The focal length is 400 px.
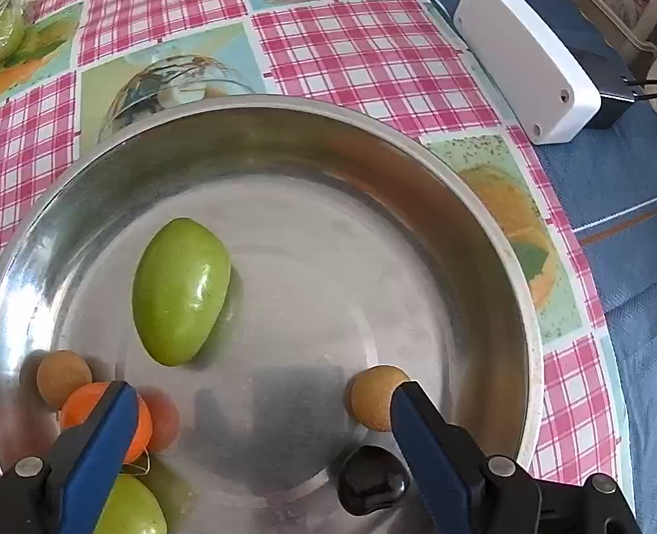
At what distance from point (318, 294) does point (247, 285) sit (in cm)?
3.1

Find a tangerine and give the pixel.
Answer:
(80, 405)

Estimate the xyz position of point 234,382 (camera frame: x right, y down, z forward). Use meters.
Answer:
(-0.039, 0.048, 0.156)

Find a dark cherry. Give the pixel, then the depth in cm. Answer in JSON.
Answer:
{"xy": [373, 481], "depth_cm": 12.8}

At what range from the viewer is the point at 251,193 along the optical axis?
180mm

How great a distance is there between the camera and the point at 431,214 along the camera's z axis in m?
0.16

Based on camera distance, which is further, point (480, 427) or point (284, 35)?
point (284, 35)

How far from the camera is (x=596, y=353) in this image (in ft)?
0.55

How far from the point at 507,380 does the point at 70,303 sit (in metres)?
0.20

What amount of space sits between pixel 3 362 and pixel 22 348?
0.039ft

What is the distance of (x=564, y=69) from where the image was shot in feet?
0.55

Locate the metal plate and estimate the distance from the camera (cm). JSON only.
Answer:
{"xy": [264, 105], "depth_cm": 16.2}

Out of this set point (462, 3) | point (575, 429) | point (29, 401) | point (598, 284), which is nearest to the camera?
point (29, 401)

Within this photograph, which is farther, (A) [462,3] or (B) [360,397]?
(A) [462,3]

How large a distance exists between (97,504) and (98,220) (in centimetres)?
13.7

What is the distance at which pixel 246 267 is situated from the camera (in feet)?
0.56

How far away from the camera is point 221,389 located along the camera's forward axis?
155mm

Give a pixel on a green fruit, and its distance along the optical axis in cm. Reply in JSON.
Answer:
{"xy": [182, 292], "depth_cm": 13.3}

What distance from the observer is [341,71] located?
21.1cm

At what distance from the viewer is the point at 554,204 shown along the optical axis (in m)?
0.20

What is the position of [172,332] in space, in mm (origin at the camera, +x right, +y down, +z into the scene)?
(-55, 24, 132)
